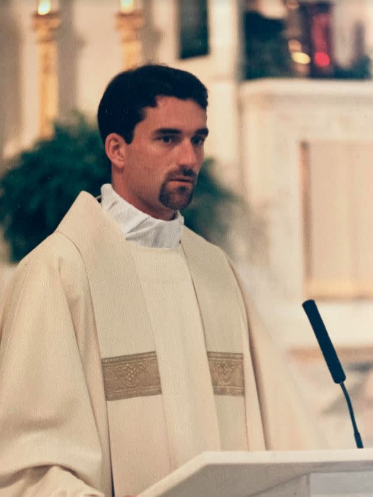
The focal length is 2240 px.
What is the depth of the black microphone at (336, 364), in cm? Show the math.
Edges: (306, 300), (363, 446)
True span parallel to the image plane ≈ 37.8 cm
Apparent span = sqrt((363 - 306)^2 + (446 - 300)^2) = 157 px
Depth = focal length * true span / apparent span = 2240 * 37.8 / 157 = 539.3 cm
